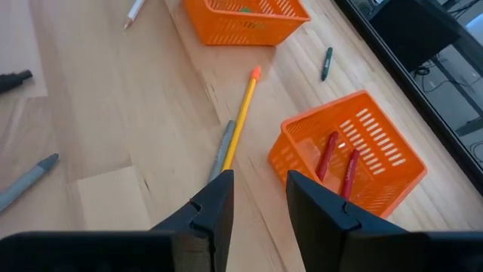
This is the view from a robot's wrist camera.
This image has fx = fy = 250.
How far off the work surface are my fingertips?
11.3 centimetres

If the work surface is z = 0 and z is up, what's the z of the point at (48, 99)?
0.0 centimetres

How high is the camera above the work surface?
20.5 centimetres

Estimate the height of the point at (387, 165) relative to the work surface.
2.7 centimetres

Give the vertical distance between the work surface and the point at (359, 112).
3.8 centimetres

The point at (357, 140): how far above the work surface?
1.5 centimetres

